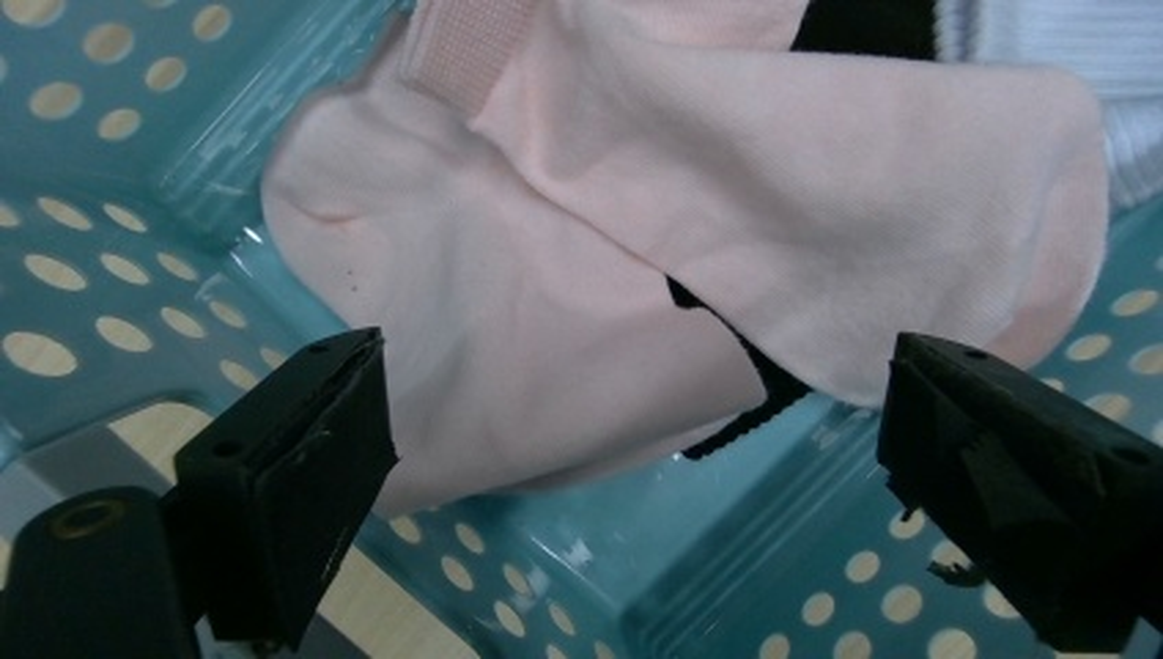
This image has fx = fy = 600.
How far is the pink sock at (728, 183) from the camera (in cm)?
13.3
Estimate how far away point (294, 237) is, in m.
0.150
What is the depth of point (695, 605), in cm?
16.6
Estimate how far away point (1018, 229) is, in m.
0.120
